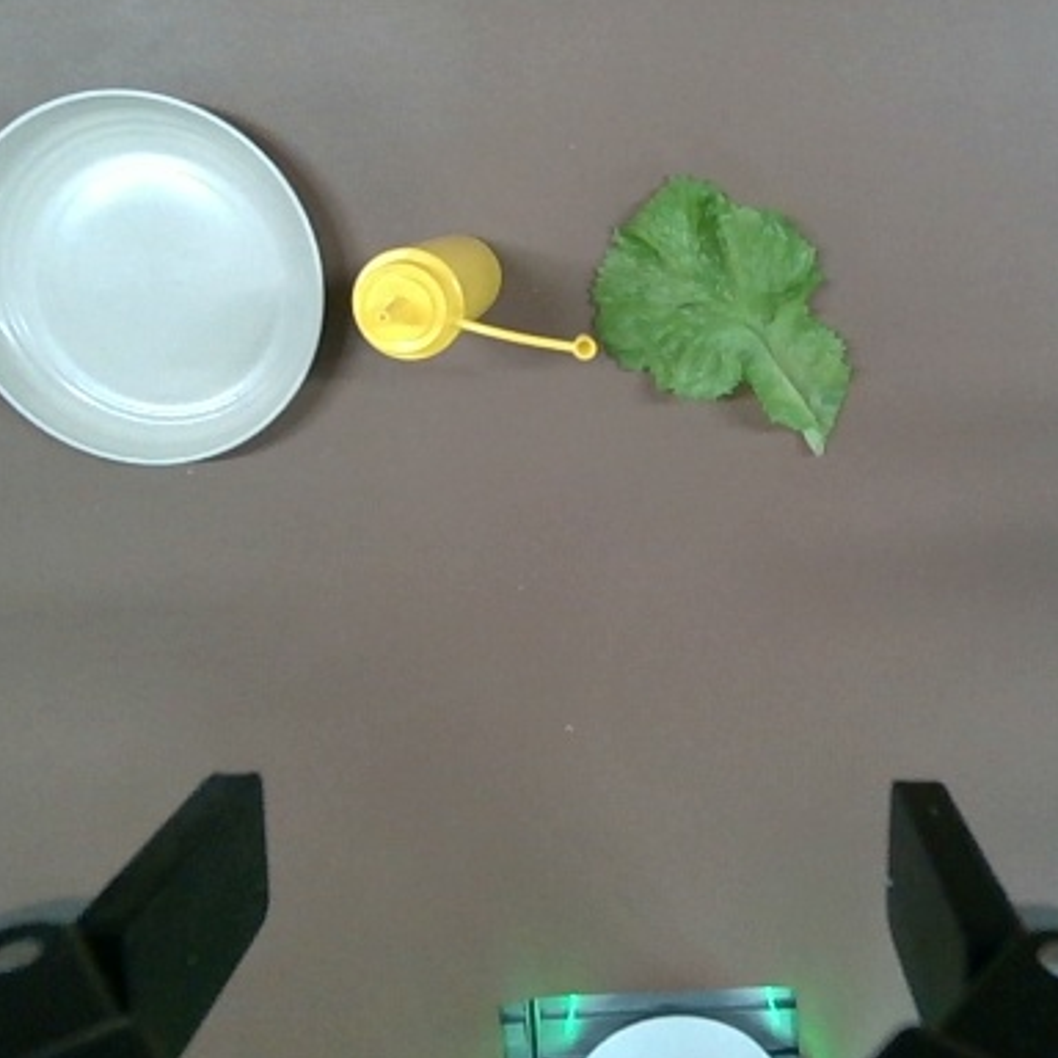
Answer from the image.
Input: the green lettuce leaf near (709, 282), width
Options: 9.6 centimetres | 14.3 centimetres
Output: 14.3 centimetres
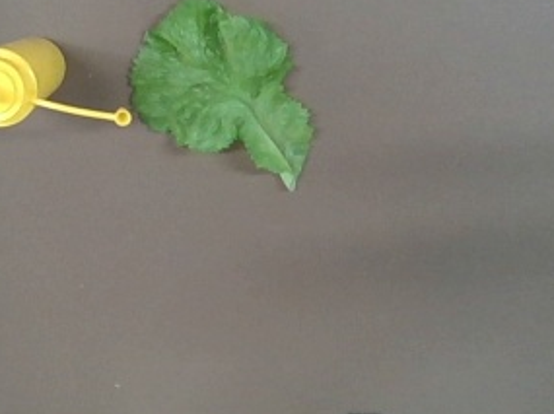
Input: the leaf near (208, 69), width
Options: 6.5 centimetres | 14.1 centimetres | 9.6 centimetres
Output: 14.1 centimetres
